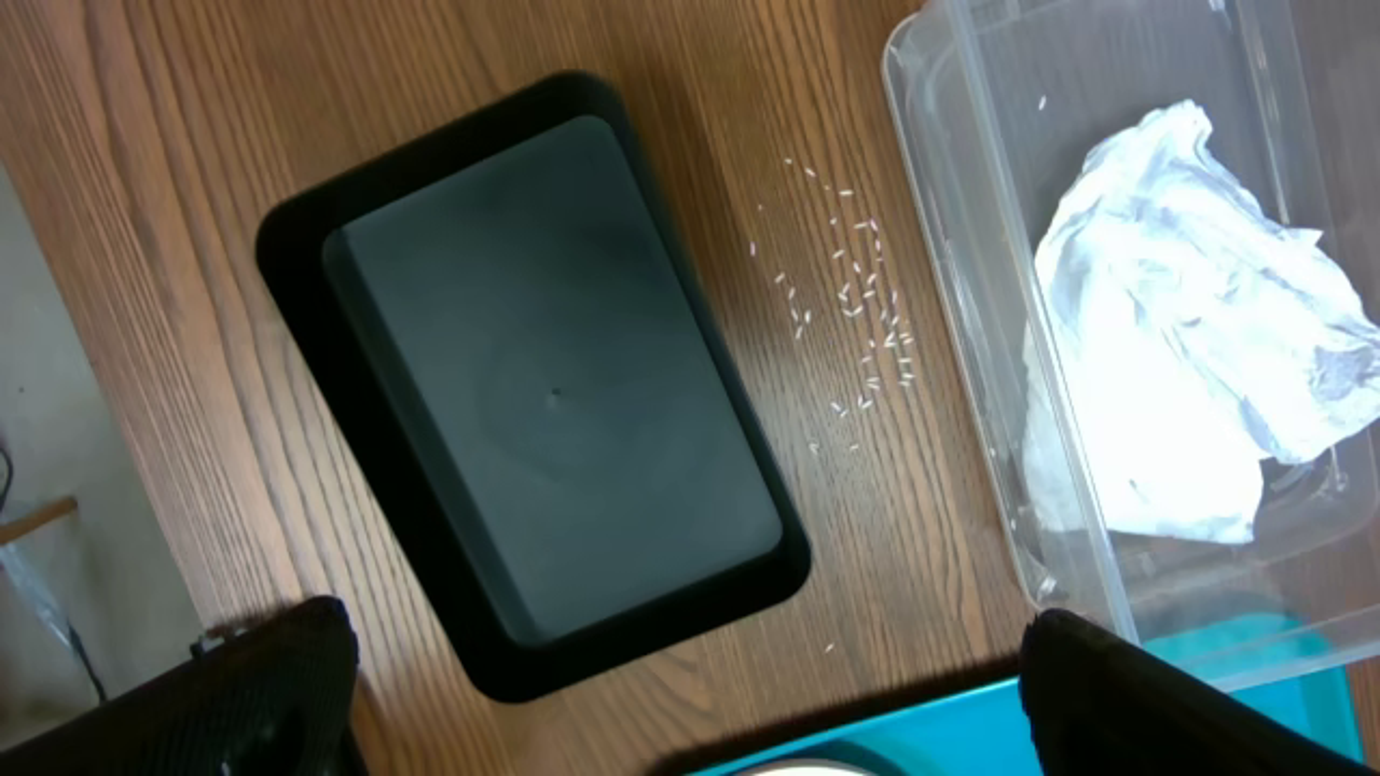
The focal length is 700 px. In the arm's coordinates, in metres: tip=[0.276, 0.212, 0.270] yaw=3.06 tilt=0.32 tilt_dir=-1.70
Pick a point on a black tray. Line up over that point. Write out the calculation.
Black tray: pixel (497, 313)
Spot straight below the gripper: (682, 383)
Offset right in the picture ≈ -0.097 m
Offset up in the picture ≈ 0.035 m
Picture right, in the arm's axes = (cos(yaw), sin(yaw)) = (cos(3.06), sin(3.06)) = (-0.997, 0.082)
Picture up, in the arm's axes = (-sin(yaw), cos(yaw)) = (-0.082, -0.997)
Move = offset right × picture right + offset up × picture up = -0.097 × (-0.997, 0.082) + 0.035 × (-0.082, -0.997) = (0.094, -0.043) m
New position = tip + move = (0.276, 0.212) + (0.094, -0.043) = (0.370, 0.169) m
Distance to move = √(0.094² + (-0.043)²) = 0.103 m
Lined up already (within 0.02 m)? 0.103 ≥ 0.02, so no
